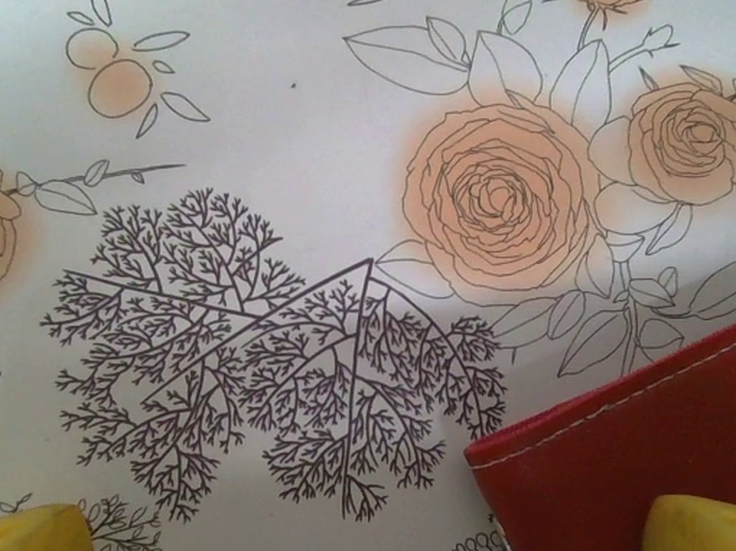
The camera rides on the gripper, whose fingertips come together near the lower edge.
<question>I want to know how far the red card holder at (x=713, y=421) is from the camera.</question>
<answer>93 millimeters</answer>
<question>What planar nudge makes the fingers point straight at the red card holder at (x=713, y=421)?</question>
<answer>right 58 millimeters and up 16 millimeters</answer>
